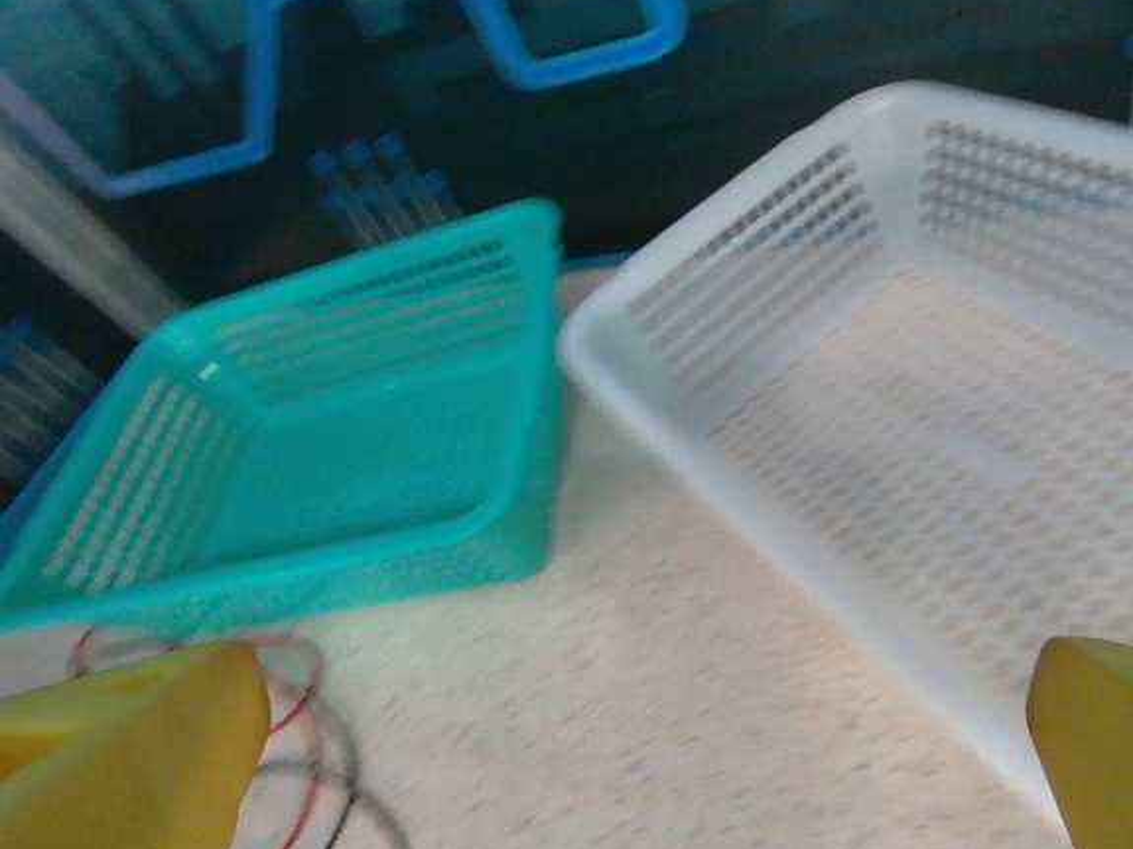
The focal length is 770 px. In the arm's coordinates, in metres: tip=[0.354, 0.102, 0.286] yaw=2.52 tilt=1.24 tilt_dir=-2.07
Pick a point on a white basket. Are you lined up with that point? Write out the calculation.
White basket: pixel (948, 347)
Going straight down, the gripper lands: below the picture
Offset right in the picture: about 0.096 m
Offset up in the picture: about 0.284 m
Picture right, in the arm's axes = (cos(yaw), sin(yaw)) = (cos(2.52), sin(2.52)) = (-0.813, 0.582)
Picture up, in the arm's axes = (-sin(yaw), cos(yaw)) = (-0.582, -0.813)
Move = offset right * picture right + offset up * picture up = 0.096 * (-0.813, 0.582) + 0.284 * (-0.582, -0.813) = (-0.243, -0.175) m
Target = tip + move = (0.354, 0.102) + (-0.243, -0.175) = (0.111, -0.073) m
Distance to move = sqrt((-0.243)^2 + (-0.175)^2) = 0.299 m
Lined up (within 0.02 m)? 0.299 >= 0.02, so no
